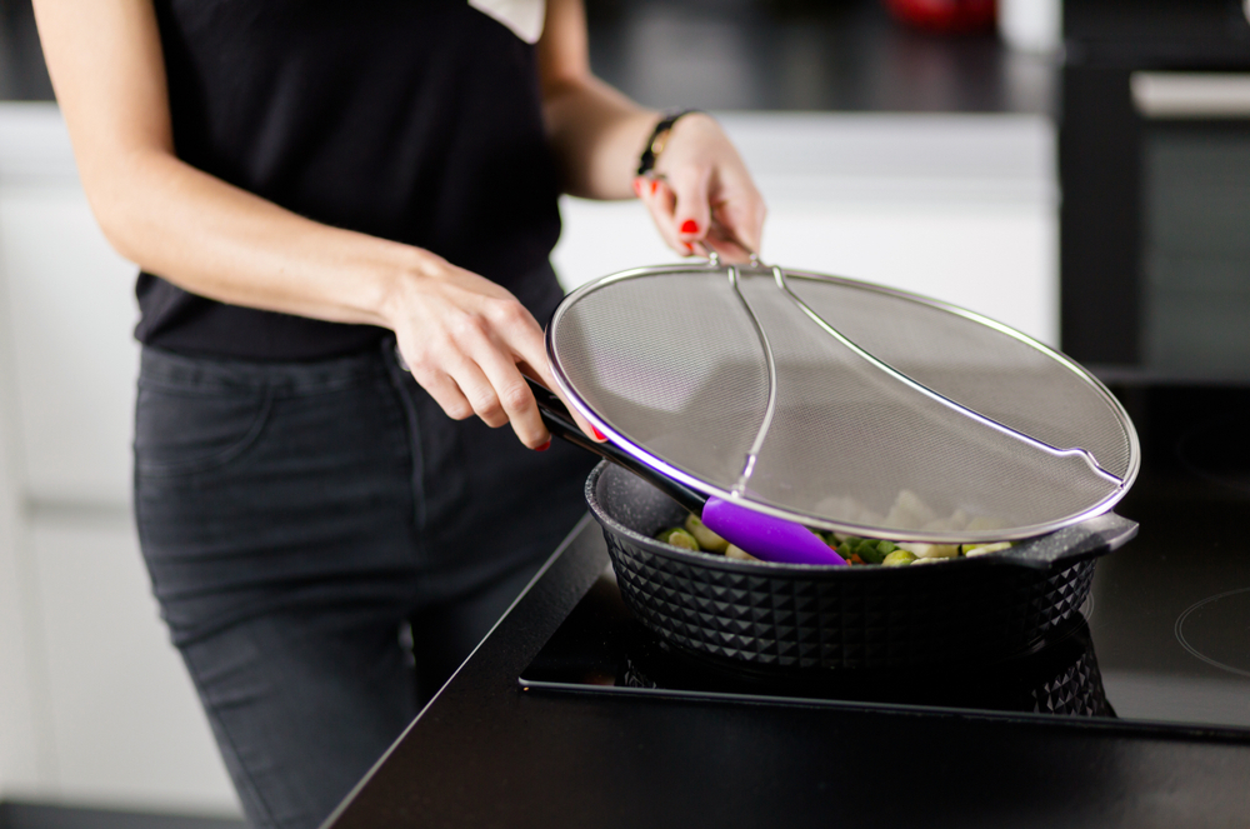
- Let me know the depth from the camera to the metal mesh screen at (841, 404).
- The depth is 91.2 cm.
